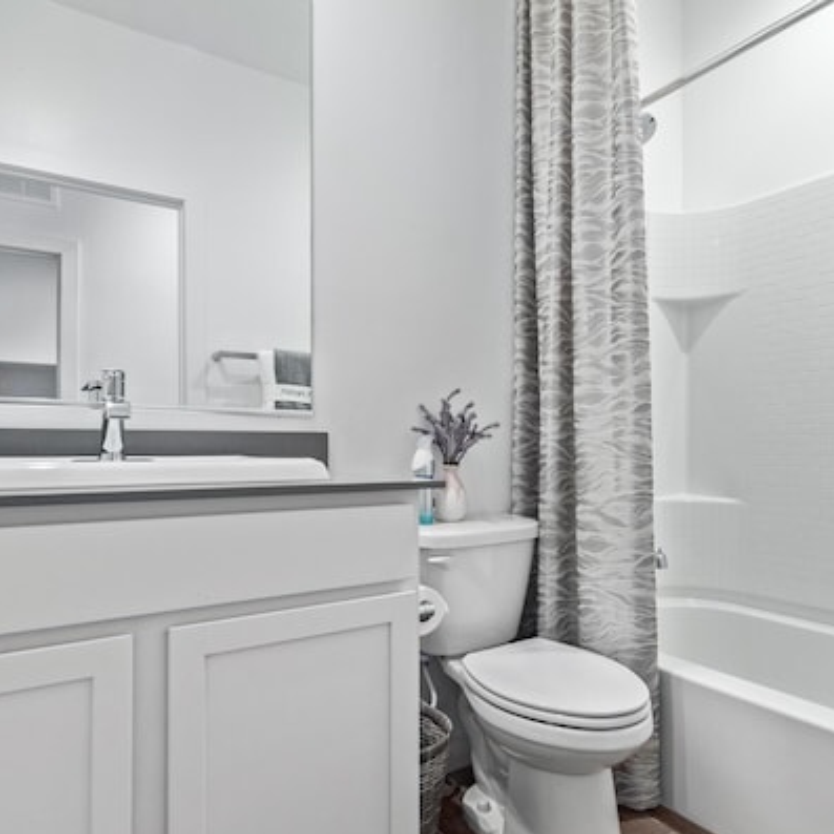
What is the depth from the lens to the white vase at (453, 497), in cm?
177.0
